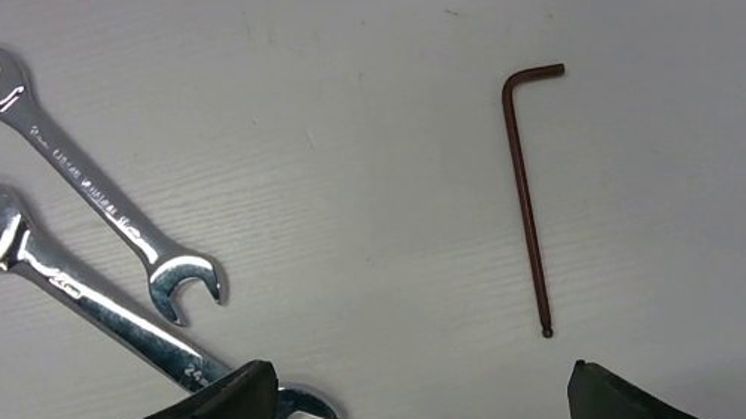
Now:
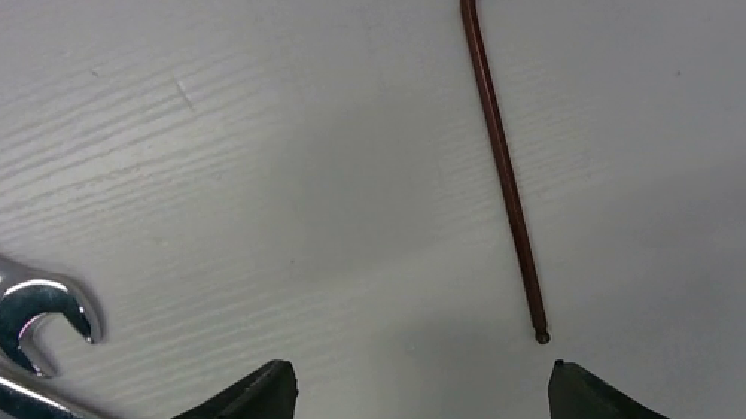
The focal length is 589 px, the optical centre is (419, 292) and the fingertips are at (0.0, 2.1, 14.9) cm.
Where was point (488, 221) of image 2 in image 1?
[511, 243]
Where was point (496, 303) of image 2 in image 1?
[513, 303]
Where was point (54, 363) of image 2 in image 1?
[189, 316]
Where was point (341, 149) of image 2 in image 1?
[411, 185]
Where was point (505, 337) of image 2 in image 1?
[518, 330]
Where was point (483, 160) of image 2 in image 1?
[511, 200]
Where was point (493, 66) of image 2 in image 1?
[522, 138]
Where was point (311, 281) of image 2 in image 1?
[378, 273]
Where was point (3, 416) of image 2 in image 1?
[145, 353]
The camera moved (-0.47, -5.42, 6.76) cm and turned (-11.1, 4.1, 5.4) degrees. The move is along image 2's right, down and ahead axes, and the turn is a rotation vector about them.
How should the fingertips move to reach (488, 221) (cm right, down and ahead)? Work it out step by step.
Same point in image 1: (511, 243)
Lens distortion: small
Without the rotation = (511, 243) rotated by (11.1, -4.1, -5.4) degrees = (460, 119)
Disparity in y = 119 − 221 = -102 px
Pixels from centre = 119 − 292 = -173 px
Depth = (focal length × move down − pixels from centre × move ahead) ÷ disparity = (589 × (-5.42) − (-173) × 6.76) ÷ (-102) = (-3192.38 − (-1169.48)) ÷ (-102) = -2022.9 ÷ (-102) = 19.8 cm
Right of the camera = (x − centre x) × depth ÷ focal length = (488 − 419) × 19.8 ÷ 589 = 2.3 cm
Down from the camera = (y − centre y) × depth ÷ focal length = (221 − 292) × 19.8 ÷ 589 = -2.4 cm
From the fingertips = (right, down, depth) − fingertips = (2.3, -2.4, 19.8) − (0.0, 2.1, 14.9) = (2.3, -4.5, 4.9) cm
If I closed now, would that point be between the fingertips? no
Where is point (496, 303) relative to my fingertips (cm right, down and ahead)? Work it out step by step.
Same point in image 1: (513, 303)
Lens distortion: small
Without the rotation = (513, 303) rotated by (11.1, -4.1, -5.4) degrees = (467, 181)
Disparity in y = 181 − 303 = -122 px
Pixels from centre = 181 − 292 = -111 px
Depth = (focal length × move down − pixels from centre × move ahead) ÷ disparity = (589 × (-5.42) − (-111) × 6.76) ÷ (-122) = (-3192.38 − (-750.36)) ÷ (-122) = -2442.02 ÷ (-122) = 20.0 cm
Right of the camera = (x − centre x) × depth ÷ focal length = (496 − 419) × 20.0 ÷ 589 = 2.6 cm
Down from the camera = (y − centre y) × depth ÷ focal length = (303 − 292) × 20.0 ÷ 589 = 0.4 cm
From the fingertips = (right, down, depth) − fingertips = (2.6, 0.4, 20.0) − (0.0, 2.1, 14.9) = (2.6, -1.7, 5.1) cm
If I closed now, would that point be between the fingertips? no
